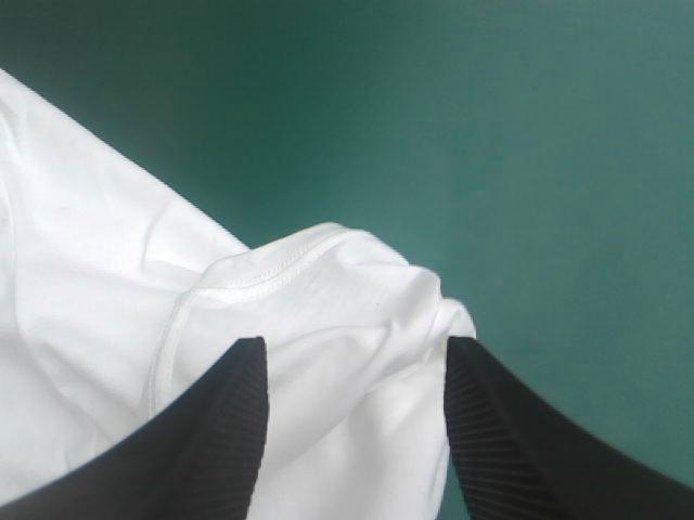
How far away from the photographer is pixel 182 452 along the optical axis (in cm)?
7.5

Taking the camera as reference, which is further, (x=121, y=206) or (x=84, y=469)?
(x=121, y=206)

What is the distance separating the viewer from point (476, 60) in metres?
0.315

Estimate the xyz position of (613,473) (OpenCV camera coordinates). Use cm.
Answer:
(3.4, 3.0, 6.8)

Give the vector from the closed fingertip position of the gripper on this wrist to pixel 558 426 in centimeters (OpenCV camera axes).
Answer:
(3.1, -0.3, -4.0)

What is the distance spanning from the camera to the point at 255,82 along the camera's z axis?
12.45 inches

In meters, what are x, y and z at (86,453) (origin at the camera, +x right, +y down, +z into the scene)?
(-0.117, 0.099, 0.244)

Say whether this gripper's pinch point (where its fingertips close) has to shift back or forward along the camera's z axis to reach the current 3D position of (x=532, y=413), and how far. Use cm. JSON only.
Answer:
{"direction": "back", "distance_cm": 3.7}

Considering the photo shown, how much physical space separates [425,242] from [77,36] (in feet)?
0.816

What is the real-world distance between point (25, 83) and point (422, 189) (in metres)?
0.245

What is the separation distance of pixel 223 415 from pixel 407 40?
0.922 feet

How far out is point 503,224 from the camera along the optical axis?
282mm

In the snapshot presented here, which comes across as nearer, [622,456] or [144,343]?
[622,456]

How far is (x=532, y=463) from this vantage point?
72 mm

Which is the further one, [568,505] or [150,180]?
[150,180]

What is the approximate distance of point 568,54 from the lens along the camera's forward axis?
0.314 metres

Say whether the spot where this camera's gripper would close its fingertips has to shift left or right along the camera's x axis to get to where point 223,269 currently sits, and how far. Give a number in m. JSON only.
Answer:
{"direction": "left", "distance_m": 0.060}

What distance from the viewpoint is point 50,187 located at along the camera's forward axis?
0.285m

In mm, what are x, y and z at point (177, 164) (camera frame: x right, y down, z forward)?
(-94, -40, 301)

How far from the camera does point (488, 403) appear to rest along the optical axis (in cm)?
9.0

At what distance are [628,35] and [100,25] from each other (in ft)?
1.044

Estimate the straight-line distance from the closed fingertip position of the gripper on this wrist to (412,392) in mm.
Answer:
134

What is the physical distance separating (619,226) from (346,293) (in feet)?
0.481

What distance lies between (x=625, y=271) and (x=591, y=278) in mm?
17

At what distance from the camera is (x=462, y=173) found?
0.292 meters
